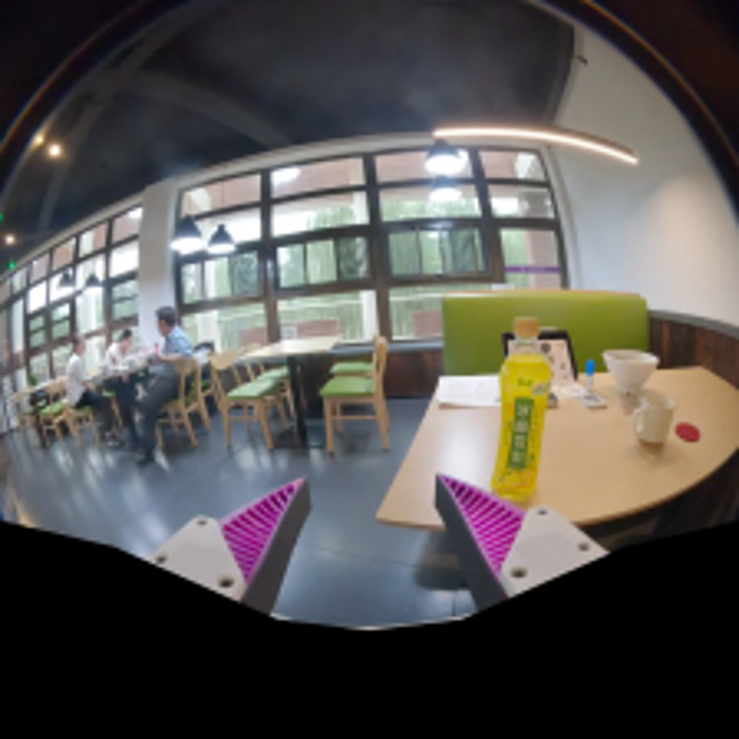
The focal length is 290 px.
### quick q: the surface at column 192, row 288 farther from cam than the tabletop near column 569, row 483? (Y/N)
Y

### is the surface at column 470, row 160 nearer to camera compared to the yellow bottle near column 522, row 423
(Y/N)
N

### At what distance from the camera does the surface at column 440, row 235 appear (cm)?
297.3 centimeters

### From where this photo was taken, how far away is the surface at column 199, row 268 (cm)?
300.8 centimeters

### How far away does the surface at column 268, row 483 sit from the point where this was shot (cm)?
170.1 centimeters

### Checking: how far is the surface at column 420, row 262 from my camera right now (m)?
3.078 meters

